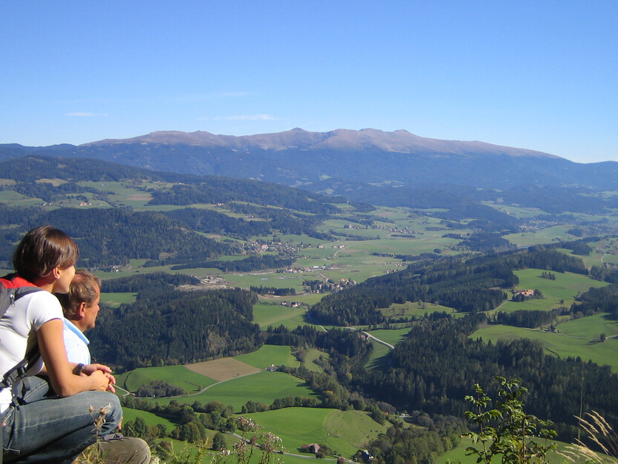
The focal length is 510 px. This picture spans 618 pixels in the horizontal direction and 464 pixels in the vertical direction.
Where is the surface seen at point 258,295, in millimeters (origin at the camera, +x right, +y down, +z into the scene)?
(-6697, 8385, 67537)

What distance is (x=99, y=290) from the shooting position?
4.46 meters

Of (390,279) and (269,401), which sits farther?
(390,279)

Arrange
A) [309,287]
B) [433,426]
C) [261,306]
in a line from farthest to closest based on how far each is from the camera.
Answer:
[309,287] > [261,306] > [433,426]

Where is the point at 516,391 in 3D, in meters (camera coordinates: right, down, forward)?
(1.66, 1.27, 4.16)

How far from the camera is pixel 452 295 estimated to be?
64.9m

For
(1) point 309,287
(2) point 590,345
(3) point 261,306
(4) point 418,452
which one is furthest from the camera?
(1) point 309,287

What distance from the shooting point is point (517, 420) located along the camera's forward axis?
4.15m

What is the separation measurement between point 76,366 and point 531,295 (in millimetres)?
61164

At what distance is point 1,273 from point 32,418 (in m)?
68.3

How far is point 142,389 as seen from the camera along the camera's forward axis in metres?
35.8

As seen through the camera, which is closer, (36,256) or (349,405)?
(36,256)

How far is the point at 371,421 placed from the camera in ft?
99.3

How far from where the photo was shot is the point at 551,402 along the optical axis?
102 feet

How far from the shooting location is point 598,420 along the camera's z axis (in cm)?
399

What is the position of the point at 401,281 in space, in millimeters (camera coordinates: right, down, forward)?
(13442, 7213, 75454)

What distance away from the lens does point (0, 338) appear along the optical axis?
301 cm

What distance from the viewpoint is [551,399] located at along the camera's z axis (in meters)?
31.4

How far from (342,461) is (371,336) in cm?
4255

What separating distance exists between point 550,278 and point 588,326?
21.4 metres

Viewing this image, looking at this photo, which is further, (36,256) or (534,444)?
(534,444)

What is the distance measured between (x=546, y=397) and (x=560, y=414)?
1949 mm

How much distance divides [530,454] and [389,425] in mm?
27859
